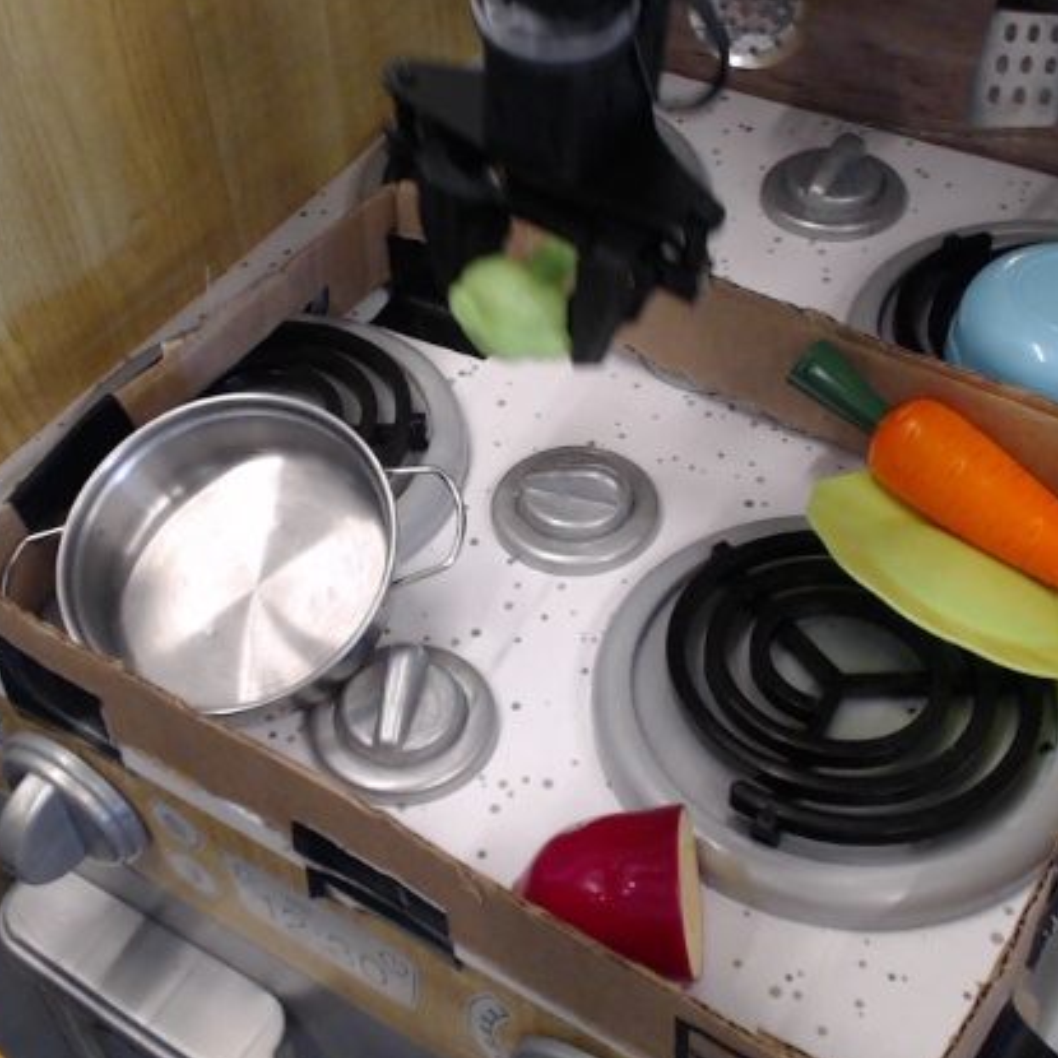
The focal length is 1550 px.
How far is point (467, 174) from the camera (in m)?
0.423
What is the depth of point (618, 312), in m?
0.416
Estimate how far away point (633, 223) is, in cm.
40.2
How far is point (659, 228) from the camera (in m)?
0.406
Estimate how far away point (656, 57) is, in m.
0.403
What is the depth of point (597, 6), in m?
0.356
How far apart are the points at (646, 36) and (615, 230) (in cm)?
4.9
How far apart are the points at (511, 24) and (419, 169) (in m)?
0.068
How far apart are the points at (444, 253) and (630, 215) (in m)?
0.063
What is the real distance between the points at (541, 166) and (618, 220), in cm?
2.5
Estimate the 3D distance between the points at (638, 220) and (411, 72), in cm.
7.5
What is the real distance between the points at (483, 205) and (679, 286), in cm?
7.0
